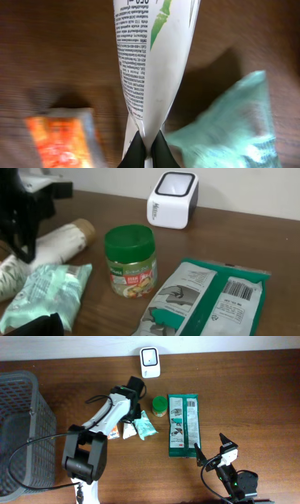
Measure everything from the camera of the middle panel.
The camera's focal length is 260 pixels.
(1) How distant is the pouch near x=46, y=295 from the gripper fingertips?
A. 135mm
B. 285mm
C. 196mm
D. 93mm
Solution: B
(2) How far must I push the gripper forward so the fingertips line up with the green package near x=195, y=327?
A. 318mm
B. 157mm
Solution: B
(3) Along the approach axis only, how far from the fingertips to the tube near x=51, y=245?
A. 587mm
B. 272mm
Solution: B
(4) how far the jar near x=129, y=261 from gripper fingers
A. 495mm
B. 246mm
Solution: B
